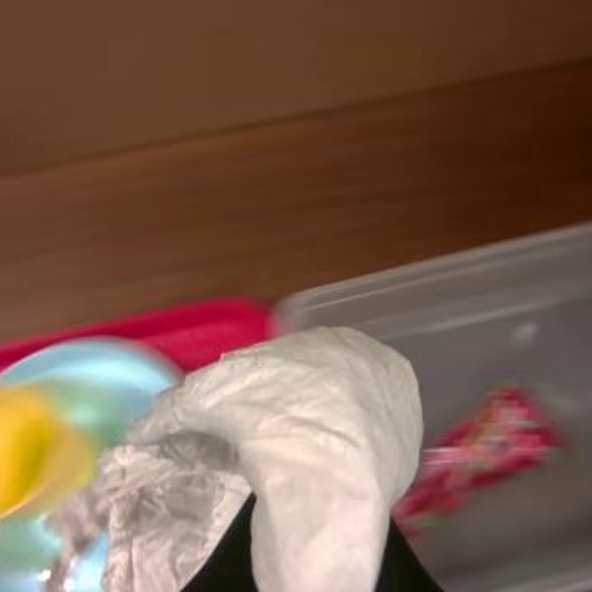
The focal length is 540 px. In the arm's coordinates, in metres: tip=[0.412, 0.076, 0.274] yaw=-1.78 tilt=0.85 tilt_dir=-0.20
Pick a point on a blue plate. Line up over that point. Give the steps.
Blue plate: pixel (107, 375)
Going straight down, the gripper lands at: (318, 520)
Error right in the image ≈ -0.150 m
Error up in the image ≈ 0.092 m
Image right, in the arm's axes = (cos(yaw), sin(yaw)) = (cos(-1.78), sin(-1.78)) = (-0.208, -0.978)
Image up, in the arm's axes = (-sin(yaw), cos(yaw)) = (0.978, -0.208)
Move = error right × image right + error up × image up = -0.150 × (-0.208, -0.978) + 0.092 × (0.978, -0.208) = (0.121, 0.128) m
Goal = tip + move = (0.412, 0.076) + (0.121, 0.128) = (0.533, 0.204) m
Distance to move = √(0.121² + 0.128²) = 0.176 m
Lined up already (within 0.02 m)? 0.176 ≥ 0.02, so no
